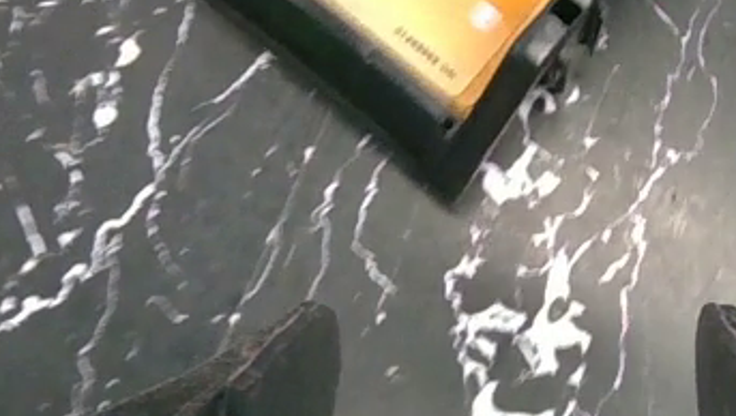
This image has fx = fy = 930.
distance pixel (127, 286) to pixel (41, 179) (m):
0.046
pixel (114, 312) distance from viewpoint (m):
0.327
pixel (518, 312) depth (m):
0.303
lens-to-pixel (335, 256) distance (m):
0.315
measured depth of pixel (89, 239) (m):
0.330
